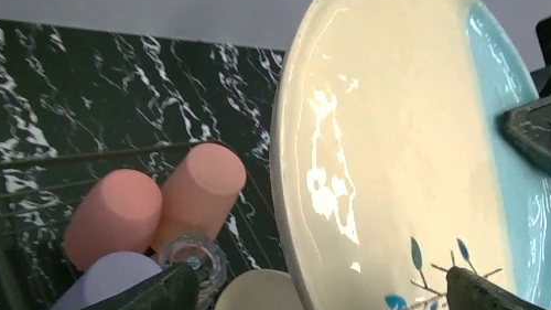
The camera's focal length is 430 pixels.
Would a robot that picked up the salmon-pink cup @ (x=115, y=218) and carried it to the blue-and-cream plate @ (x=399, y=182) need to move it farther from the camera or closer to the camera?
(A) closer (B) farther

A

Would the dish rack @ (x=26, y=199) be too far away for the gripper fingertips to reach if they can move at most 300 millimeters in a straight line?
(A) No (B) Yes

B

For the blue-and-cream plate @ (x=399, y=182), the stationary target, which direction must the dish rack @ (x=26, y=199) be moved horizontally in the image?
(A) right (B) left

A

